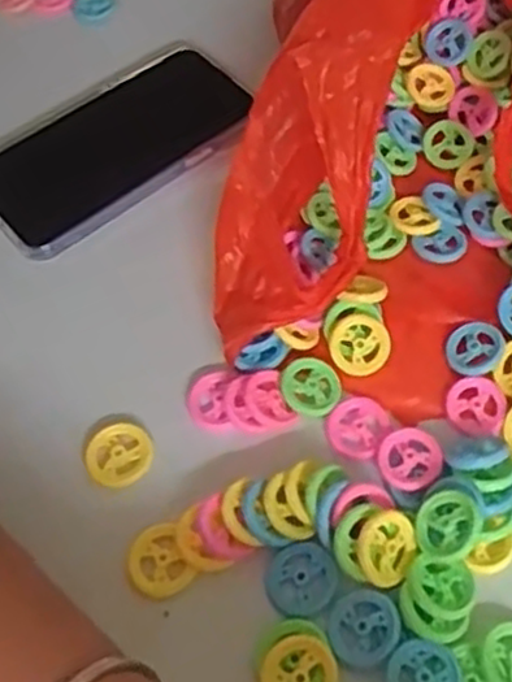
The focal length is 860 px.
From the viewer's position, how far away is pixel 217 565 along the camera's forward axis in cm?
38.6

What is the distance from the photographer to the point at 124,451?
0.419 meters

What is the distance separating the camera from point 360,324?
426 mm

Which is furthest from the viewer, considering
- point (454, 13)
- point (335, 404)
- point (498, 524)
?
point (454, 13)

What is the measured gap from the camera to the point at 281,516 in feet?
1.258

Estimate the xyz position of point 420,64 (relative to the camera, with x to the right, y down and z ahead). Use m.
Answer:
(0.098, -0.167, 0.491)

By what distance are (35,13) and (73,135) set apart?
5.84 inches

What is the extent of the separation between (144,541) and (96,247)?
0.185 meters

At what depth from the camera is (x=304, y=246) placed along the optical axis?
44.7cm

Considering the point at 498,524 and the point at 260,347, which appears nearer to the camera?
the point at 498,524

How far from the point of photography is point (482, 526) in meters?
0.367

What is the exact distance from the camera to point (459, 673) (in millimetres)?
354

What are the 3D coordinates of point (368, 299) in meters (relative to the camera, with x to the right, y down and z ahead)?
(0.057, -0.021, 0.427)

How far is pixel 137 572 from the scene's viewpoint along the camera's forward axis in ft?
1.263

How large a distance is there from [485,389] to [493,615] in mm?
101

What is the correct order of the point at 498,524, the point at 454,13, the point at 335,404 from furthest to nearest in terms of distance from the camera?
the point at 454,13 > the point at 335,404 > the point at 498,524

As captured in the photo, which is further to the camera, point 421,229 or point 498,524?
point 421,229

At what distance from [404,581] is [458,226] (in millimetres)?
190

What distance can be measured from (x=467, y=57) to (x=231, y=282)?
20.0 cm

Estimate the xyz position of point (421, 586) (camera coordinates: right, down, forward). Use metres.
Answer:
(0.069, 0.100, 0.365)

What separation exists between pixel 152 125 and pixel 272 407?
0.656ft

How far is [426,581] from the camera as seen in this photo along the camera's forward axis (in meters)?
0.366

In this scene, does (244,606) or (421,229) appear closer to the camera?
(244,606)
